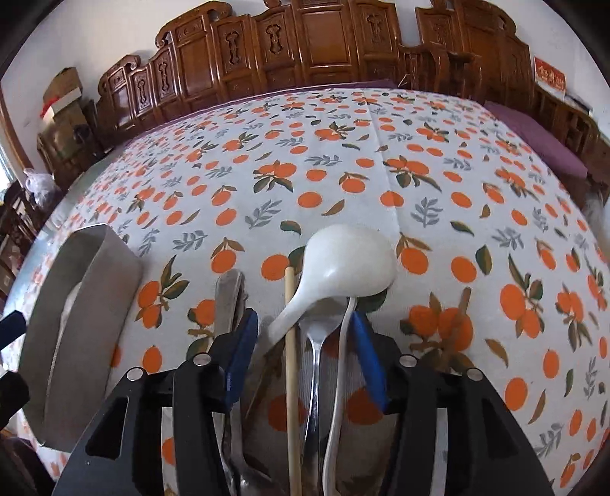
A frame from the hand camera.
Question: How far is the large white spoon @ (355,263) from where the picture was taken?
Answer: 11.7 cm

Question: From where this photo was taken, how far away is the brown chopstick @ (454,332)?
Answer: 11.2 cm

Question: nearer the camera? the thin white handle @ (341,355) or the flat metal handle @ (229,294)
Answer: The thin white handle

